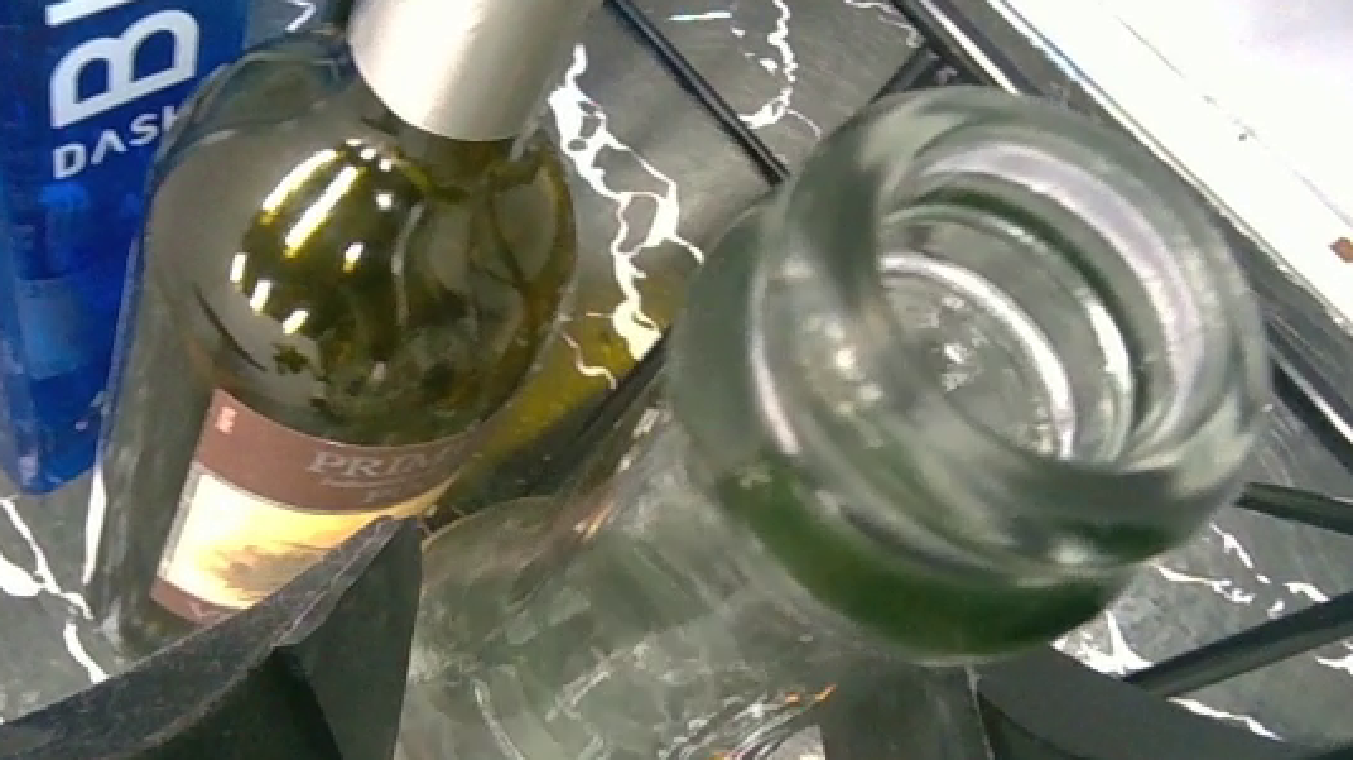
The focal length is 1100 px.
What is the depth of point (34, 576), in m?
0.362
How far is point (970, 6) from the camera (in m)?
0.317
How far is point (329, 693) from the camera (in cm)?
10.3
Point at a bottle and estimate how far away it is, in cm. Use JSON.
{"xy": [359, 248], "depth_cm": 16.4}
